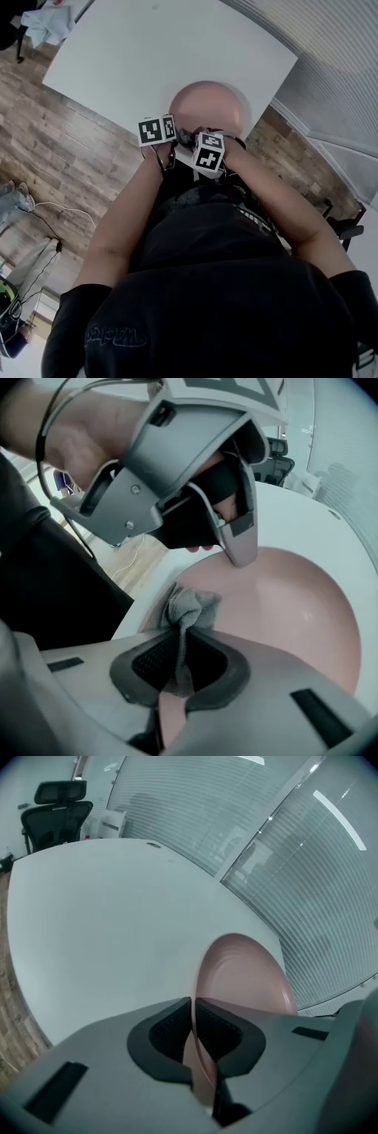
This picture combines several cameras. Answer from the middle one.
(1) Which is farther from the spot the photo was taken from, point (116, 559) or the soft cloth at (189, 607)?
Solution: point (116, 559)
(2) I want to know how far the soft cloth at (189, 607) is from point (183, 619). In cm, please.
Solution: 1.1 cm
(3) What's the camera depth reading for point (254, 526), in cm?
Solution: 9.6 cm
